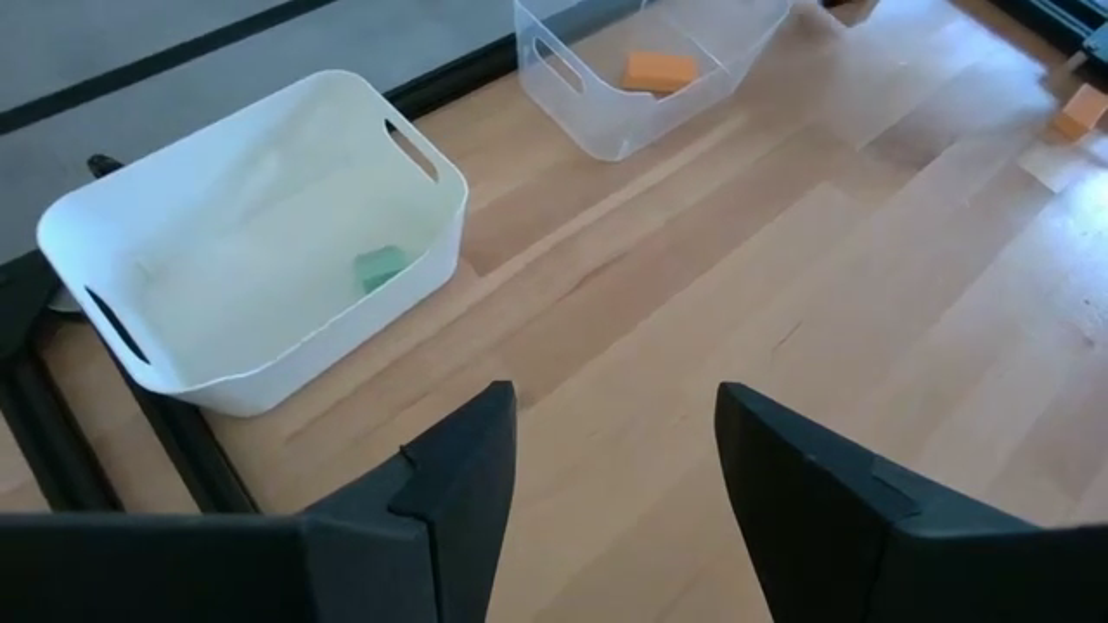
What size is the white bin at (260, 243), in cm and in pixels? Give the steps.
Physical span ~ 19.6 cm
Edges: (107, 345), (413, 125)
Apparent span = sqrt((413 - 107)**2 + (345 - 125)**2) = 377 px
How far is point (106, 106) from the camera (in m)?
1.36
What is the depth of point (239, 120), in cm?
32.0
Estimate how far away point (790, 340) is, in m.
0.40
